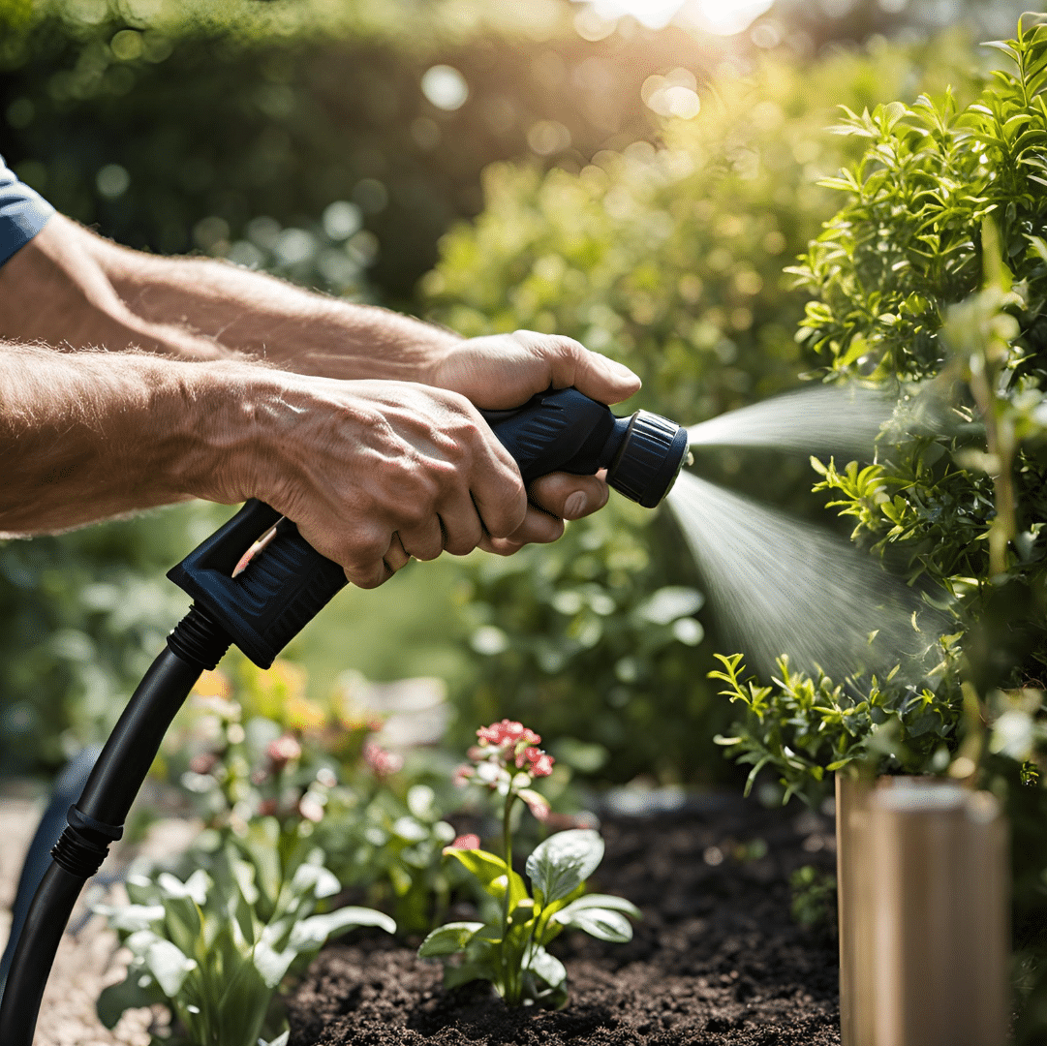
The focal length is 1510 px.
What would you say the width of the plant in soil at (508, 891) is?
11 centimeters

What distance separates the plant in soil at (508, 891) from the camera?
80 centimeters

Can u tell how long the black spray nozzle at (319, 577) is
27 centimeters

